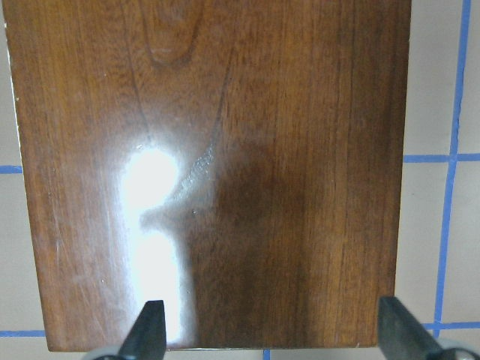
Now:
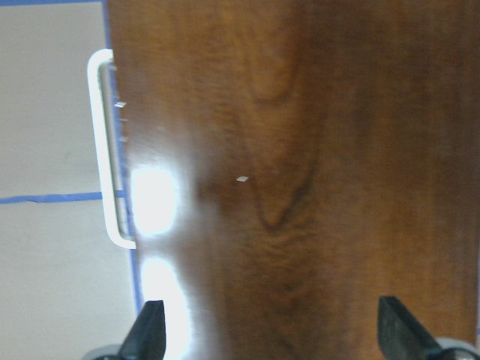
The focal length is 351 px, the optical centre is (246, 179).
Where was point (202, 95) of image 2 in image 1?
[96, 56]
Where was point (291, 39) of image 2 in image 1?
out of view
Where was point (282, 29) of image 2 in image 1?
out of view
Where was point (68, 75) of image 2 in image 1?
hidden
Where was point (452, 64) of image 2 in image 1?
[368, 28]
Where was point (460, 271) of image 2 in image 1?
[374, 254]
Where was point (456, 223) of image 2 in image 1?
[370, 203]
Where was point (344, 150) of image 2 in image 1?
[248, 119]
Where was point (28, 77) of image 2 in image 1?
out of view
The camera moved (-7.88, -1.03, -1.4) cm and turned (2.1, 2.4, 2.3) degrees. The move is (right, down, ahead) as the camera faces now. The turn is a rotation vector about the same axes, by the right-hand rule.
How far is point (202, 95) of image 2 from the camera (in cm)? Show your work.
Match in image 1: (96, 56)
Lens distortion: small
Without the rotation = (96, 56) rotated by (-2.1, -2.4, -2.3) degrees = (76, 74)
Parallax in x = 76 - 202 = -126 px
Pixels from centre = 76 - 246 = -170 px
Depth = (focal length × move right - pixels from centre × move ahead) / parallax = (351 × (-7.88) - (-170) × (-1.4)) / (-126) = (-2765.88 - 238) / (-126) = -3003.88 / (-126) = 23.8 cm
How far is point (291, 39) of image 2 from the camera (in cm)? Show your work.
Match in image 1: out of view, so can't triangulate
Estimated depth ≈ 23.6 cm
